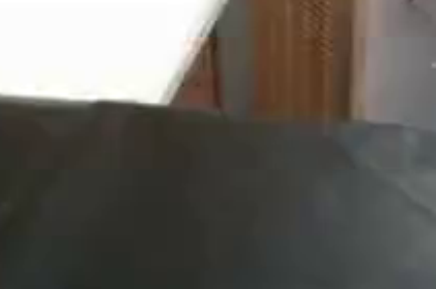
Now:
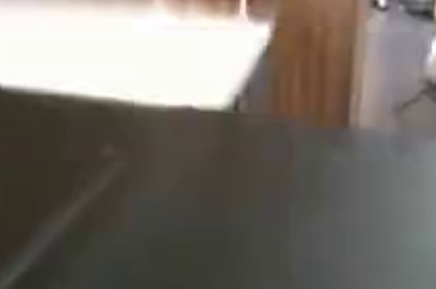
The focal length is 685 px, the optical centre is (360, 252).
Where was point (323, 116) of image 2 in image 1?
[323, 47]
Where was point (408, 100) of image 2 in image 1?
out of view
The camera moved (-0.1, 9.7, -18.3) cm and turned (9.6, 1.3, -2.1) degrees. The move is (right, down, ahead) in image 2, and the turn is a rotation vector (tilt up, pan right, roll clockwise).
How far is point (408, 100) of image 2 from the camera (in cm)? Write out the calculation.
Same point in image 1: out of view, so can't triangulate
Depth by eye: about 370.0 cm
